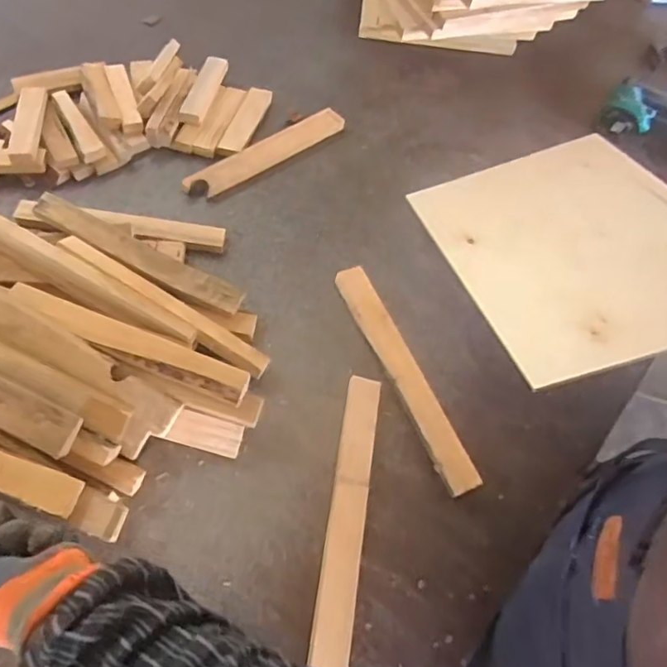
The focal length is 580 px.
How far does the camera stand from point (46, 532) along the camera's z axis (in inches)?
19.23

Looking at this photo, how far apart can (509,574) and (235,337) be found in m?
0.373

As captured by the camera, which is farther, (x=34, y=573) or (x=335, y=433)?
(x=335, y=433)

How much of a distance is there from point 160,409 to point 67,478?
0.108 meters

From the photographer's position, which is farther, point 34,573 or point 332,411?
point 332,411

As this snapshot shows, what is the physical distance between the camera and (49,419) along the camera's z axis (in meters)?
0.539

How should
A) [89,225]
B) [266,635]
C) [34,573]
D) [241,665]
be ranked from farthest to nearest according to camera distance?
[89,225] → [266,635] → [34,573] → [241,665]

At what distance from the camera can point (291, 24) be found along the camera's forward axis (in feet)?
3.313

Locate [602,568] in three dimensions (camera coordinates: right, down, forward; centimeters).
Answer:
(19.6, 16.9, 49.3)

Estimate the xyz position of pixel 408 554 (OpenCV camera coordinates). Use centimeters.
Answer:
(6.9, 21.7, 63.6)

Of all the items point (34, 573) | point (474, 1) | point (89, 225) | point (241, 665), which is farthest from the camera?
point (474, 1)

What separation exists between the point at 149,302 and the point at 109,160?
29.2 centimetres

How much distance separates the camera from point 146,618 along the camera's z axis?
40.7cm

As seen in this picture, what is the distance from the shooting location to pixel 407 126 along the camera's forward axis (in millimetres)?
941

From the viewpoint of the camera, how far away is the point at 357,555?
0.618 meters

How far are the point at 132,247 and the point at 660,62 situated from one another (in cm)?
104.4

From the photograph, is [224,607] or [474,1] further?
[474,1]

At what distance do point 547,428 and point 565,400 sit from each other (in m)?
0.042

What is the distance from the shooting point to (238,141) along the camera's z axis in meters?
0.868

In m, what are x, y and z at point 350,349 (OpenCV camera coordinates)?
(0.015, 0.015, 0.718)

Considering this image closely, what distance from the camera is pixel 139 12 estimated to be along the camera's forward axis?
3.167 ft

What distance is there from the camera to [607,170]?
32.67 inches

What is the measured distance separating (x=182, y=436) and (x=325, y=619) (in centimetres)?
22.1
